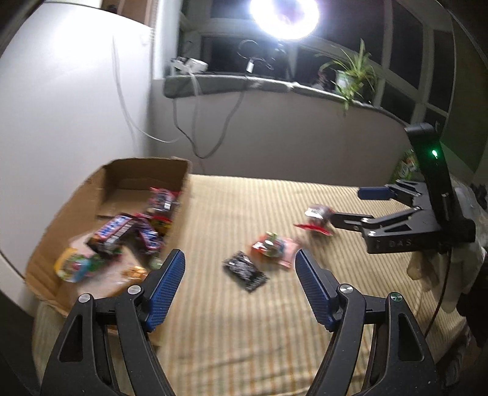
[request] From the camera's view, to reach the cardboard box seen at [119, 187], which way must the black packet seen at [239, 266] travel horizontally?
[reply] left
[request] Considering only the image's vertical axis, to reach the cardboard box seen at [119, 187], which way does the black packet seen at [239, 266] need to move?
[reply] up
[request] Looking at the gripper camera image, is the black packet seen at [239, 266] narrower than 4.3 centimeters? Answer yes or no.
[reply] yes
